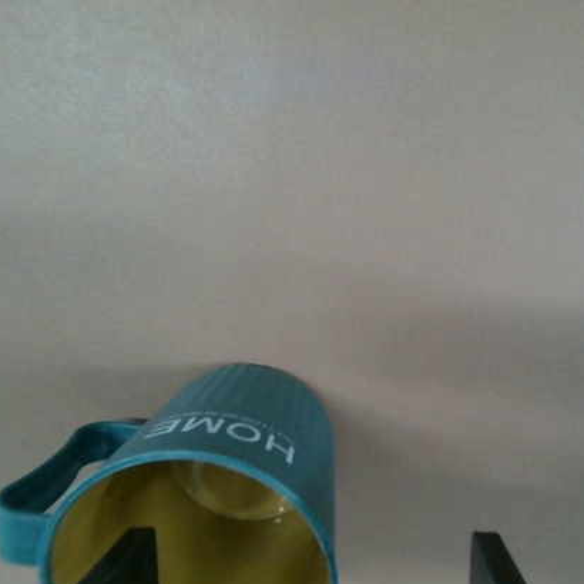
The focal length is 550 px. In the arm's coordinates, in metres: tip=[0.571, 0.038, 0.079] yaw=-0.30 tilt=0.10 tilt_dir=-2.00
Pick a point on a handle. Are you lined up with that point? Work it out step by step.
Handle: pixel (20, 504)
Spot straight below the gripper: (319, 544)
Error right in the image ≈ -0.091 m
Error up in the image ≈ 0.012 m
Image right, in the arm's axes = (cos(yaw), sin(yaw)) = (cos(-0.30), sin(-0.30)) = (0.955, -0.296)
Image up, in the arm's axes = (-sin(yaw), cos(yaw)) = (0.296, 0.955)
Move = error right · image right + error up · image up = -0.091 · (0.955, -0.296) + 0.012 · (0.296, 0.955) = (-0.083, 0.038) m
Goal = tip + move = (0.571, 0.038) + (-0.083, 0.038) = (0.488, 0.076) m
Length of the move = √((-0.083)² + 0.038²) = 0.091 m
Lined up (within 0.02 m)? 0.091 ≥ 0.02, so no
